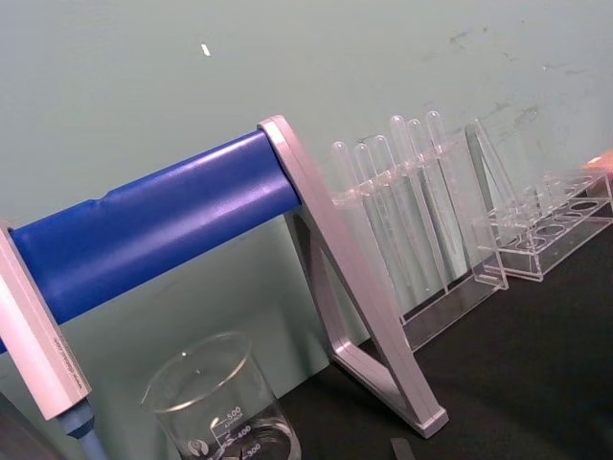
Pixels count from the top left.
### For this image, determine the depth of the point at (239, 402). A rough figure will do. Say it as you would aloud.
thirty-two centimetres

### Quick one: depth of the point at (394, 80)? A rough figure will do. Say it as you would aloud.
fifty-three centimetres

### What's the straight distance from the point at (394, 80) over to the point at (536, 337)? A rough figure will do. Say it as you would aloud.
thirty-seven centimetres

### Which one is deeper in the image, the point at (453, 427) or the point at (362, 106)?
the point at (362, 106)

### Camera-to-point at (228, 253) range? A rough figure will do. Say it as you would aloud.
forty-five centimetres

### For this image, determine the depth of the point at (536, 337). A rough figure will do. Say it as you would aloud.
forty-one centimetres

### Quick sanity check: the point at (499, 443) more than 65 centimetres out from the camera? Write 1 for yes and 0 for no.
0

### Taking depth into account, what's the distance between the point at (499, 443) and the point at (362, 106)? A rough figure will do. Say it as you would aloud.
forty-one centimetres

